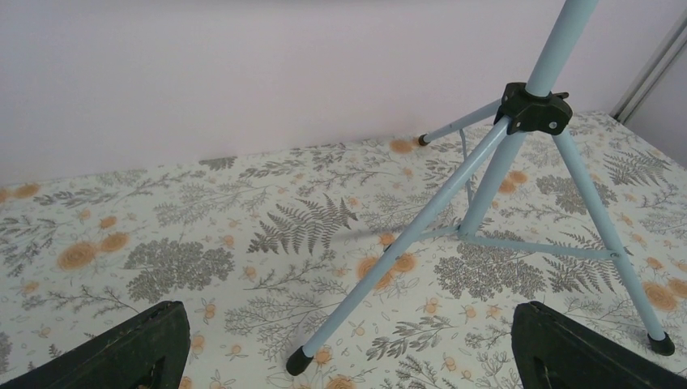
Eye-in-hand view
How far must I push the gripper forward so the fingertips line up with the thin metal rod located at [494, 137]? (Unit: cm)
21.6 cm more.
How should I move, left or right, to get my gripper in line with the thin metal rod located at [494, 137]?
I'm going with right.
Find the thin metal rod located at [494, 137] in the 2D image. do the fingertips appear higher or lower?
The fingertips are lower in the 2D image.
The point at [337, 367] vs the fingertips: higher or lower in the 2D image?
The point at [337, 367] is lower in the 2D image.
